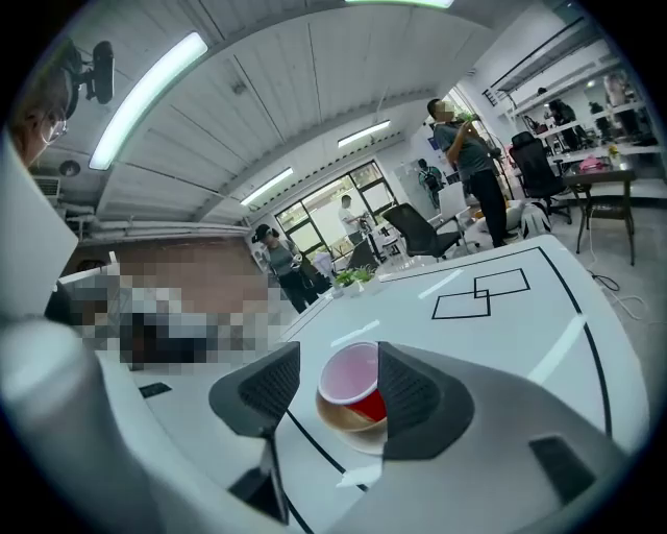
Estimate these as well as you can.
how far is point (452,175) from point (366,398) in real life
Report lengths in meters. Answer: 5.608
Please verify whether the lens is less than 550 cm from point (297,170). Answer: Yes.
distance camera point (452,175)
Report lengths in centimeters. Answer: 355.8
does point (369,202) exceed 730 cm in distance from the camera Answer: No.
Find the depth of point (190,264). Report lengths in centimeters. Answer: 219.7
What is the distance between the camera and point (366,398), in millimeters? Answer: 112
